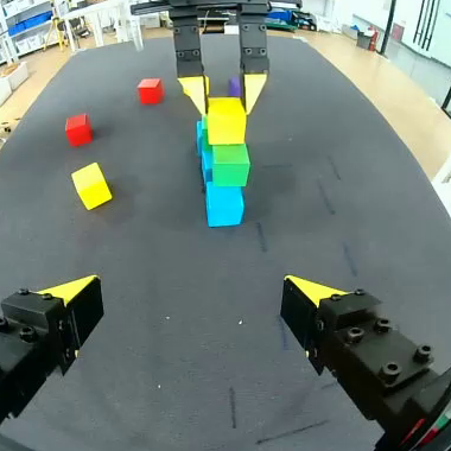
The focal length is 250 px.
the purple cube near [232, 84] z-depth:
356 millimeters
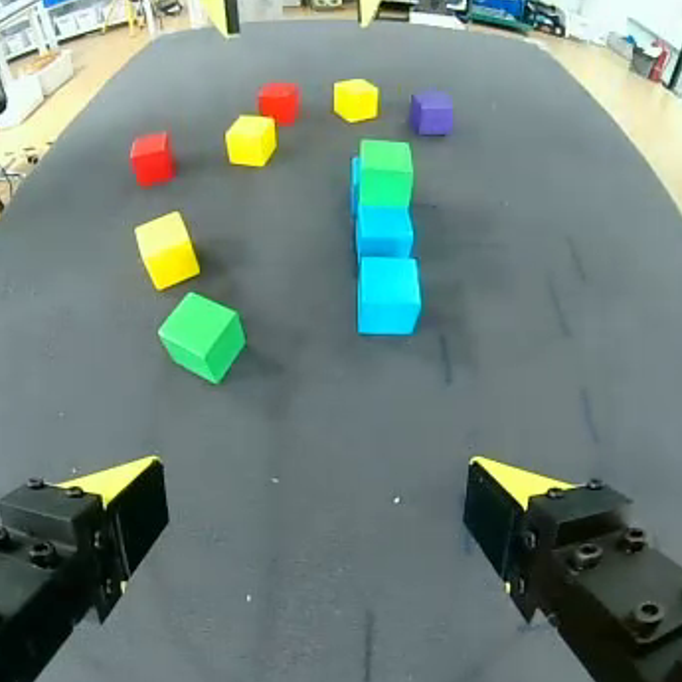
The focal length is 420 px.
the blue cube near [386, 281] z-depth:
211 millimeters
